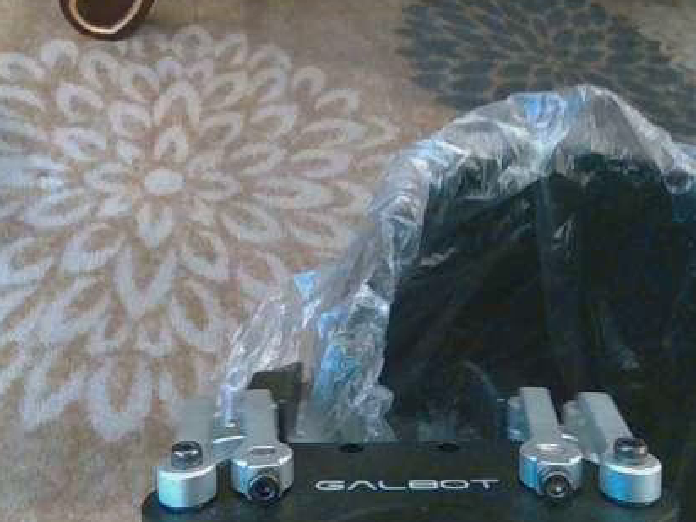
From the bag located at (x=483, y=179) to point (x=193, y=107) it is 44.1 centimeters.
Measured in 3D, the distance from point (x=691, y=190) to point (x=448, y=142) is 10.6 centimeters.
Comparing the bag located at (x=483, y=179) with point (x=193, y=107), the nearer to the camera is the bag located at (x=483, y=179).
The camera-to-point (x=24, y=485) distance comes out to 40.1 centimeters.
